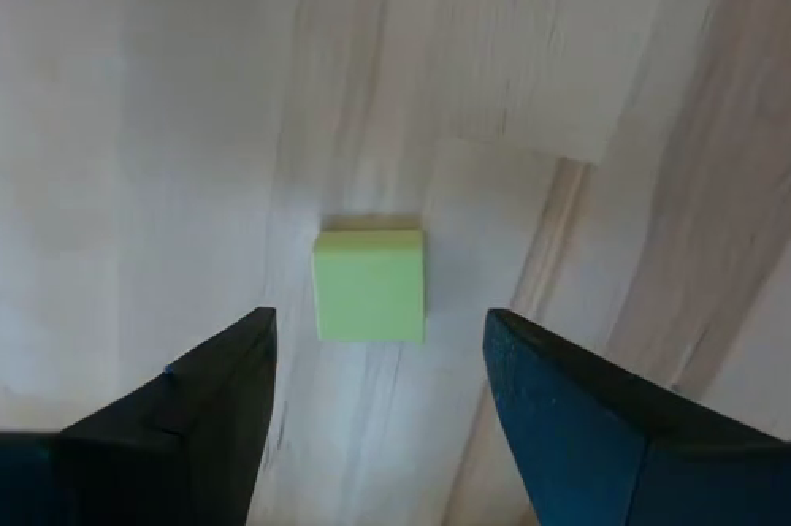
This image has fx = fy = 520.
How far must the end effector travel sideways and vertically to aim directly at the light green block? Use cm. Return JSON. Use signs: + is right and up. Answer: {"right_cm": -0.3, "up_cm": 0.3}
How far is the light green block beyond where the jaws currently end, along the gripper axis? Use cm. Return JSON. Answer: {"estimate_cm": 3.5}
